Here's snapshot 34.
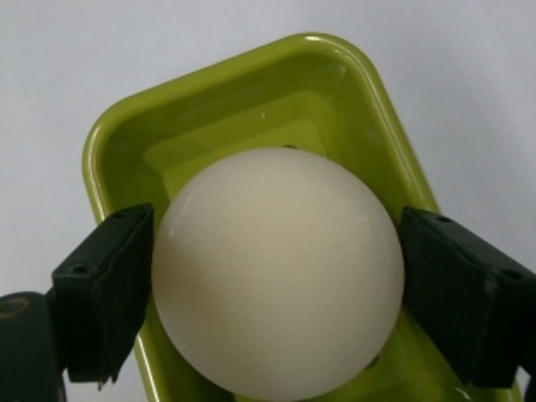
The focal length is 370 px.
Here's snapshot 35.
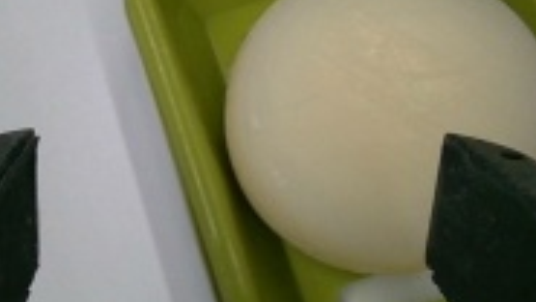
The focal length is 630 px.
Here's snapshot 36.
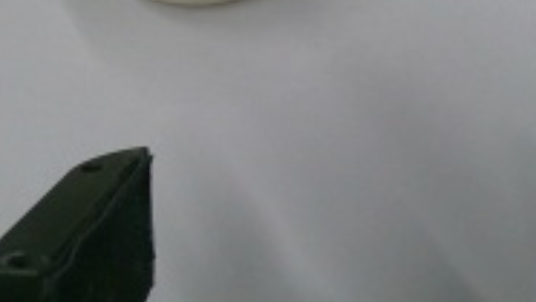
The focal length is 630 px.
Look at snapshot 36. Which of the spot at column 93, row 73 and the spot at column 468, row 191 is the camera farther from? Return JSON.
{"result": "spot at column 93, row 73"}
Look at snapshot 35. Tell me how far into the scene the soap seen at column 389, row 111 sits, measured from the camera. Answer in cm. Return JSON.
{"result_cm": 12.5}
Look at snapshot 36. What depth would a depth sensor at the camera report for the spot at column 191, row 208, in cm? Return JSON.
{"result_cm": 14.0}
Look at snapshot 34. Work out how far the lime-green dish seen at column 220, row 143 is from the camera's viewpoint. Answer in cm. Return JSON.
{"result_cm": 13.1}
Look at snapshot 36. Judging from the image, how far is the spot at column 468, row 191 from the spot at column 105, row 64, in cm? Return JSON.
{"result_cm": 9.3}
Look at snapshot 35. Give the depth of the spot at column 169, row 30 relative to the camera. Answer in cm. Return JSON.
{"result_cm": 14.7}
